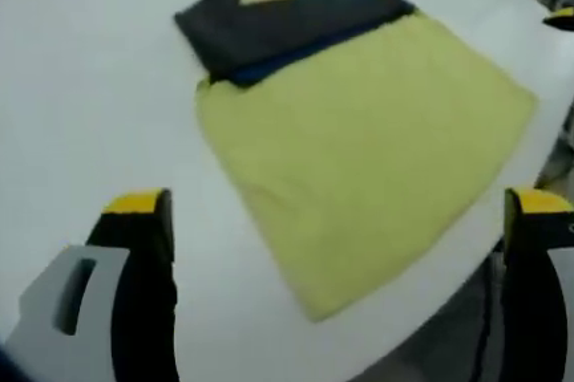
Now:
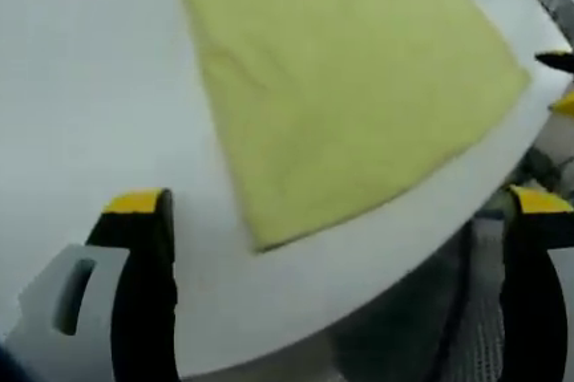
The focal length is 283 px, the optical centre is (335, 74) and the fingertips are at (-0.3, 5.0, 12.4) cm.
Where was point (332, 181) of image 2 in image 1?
[364, 260]
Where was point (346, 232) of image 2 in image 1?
[381, 294]
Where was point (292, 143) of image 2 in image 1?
[327, 242]
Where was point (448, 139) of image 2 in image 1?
[463, 188]
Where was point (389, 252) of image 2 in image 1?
[419, 301]
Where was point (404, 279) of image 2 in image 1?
[429, 321]
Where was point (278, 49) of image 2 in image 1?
[298, 172]
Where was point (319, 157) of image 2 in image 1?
[350, 245]
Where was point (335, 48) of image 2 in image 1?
[344, 154]
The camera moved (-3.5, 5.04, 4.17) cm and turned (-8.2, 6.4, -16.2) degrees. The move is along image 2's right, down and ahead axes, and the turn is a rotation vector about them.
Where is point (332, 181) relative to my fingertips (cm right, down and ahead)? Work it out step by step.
Same point in image 1: (364, 260)
Lens distortion: too large to triangulate
Depth by eye ≈ 14.9 cm
Right of the camera ≈ -0.2 cm
Down from the camera ≈ 5.9 cm
From the fingertips = (right, down, depth) - fingertips = (-0.2, 5.9, 14.9) - (-0.3, 5.0, 12.4) = (0.1, 0.9, 2.5) cm
If I closed now, would that point be between the fingertips? no
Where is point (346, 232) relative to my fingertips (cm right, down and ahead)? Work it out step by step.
Same point in image 1: (381, 294)
Lens distortion: too large to triangulate
Depth by eye ≈ 13.6 cm
Right of the camera ≈ 0.6 cm
Down from the camera ≈ 8.6 cm
From the fingertips = (right, down, depth) - fingertips = (0.6, 8.6, 13.6) - (-0.3, 5.0, 12.4) = (0.9, 3.6, 1.2) cm
If I closed now, would that point be between the fingertips? no
